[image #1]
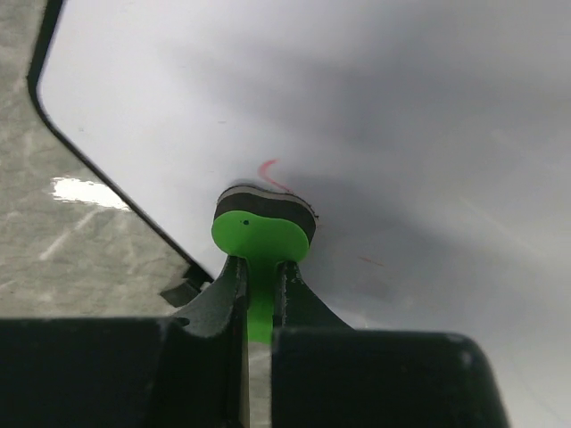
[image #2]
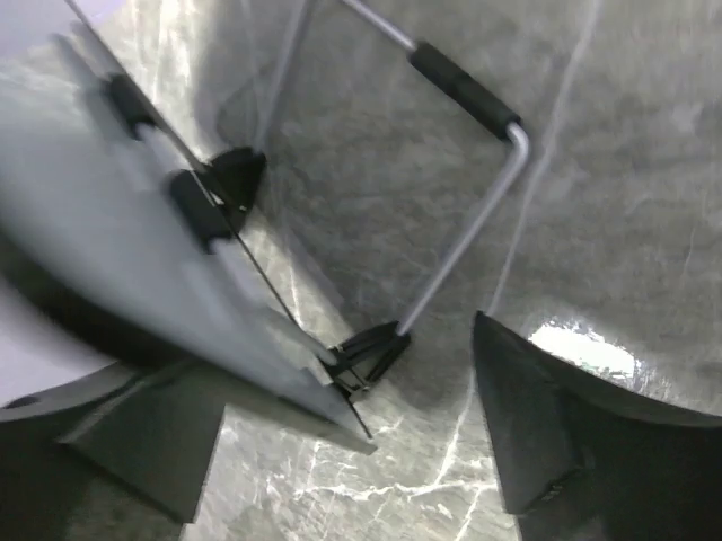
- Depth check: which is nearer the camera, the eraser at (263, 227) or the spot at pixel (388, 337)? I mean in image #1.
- The spot at pixel (388, 337)
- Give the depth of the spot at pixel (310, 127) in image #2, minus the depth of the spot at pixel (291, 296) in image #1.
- 14.6 cm
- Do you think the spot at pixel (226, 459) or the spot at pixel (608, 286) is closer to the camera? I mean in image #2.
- The spot at pixel (608, 286)
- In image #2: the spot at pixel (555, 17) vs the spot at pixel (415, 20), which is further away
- The spot at pixel (415, 20)
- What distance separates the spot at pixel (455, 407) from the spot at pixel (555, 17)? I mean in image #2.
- 15.9 cm
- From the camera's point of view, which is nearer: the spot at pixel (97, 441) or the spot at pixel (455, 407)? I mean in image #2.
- The spot at pixel (97, 441)
